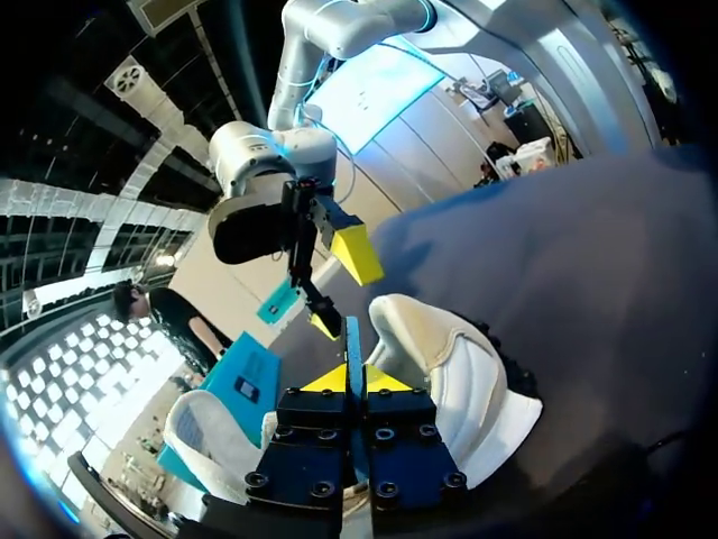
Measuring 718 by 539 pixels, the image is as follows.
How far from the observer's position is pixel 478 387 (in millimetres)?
85

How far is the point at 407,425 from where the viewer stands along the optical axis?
0.234ft

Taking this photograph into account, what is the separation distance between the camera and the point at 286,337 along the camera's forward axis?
0.792 m

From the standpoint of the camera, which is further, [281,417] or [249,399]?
[249,399]

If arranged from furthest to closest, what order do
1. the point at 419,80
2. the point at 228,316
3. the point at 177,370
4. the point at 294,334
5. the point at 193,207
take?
the point at 193,207, the point at 177,370, the point at 228,316, the point at 419,80, the point at 294,334

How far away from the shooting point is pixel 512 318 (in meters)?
0.178

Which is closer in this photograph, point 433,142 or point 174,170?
point 433,142

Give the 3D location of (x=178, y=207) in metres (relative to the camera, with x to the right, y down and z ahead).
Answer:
(-4.805, -1.829, 4.884)

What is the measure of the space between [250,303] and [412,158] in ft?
7.236

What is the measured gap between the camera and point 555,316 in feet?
0.455

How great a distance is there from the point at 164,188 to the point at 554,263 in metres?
6.563

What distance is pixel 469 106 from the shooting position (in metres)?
2.084

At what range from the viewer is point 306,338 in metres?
0.607

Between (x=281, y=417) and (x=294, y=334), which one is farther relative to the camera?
(x=294, y=334)

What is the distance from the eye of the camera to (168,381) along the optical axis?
419.1 centimetres

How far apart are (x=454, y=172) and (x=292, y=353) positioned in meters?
2.517

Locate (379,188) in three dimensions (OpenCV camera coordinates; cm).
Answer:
(21.2, -81.6, 212.0)

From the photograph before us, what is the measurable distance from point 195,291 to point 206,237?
59.6 cm

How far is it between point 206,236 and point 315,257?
1149 mm

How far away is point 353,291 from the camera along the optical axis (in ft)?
1.975

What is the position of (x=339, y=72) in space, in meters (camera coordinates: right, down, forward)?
(-0.143, -1.621, 1.383)

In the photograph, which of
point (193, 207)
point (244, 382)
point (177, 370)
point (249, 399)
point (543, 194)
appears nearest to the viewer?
point (543, 194)

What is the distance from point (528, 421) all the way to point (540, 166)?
7.157 ft
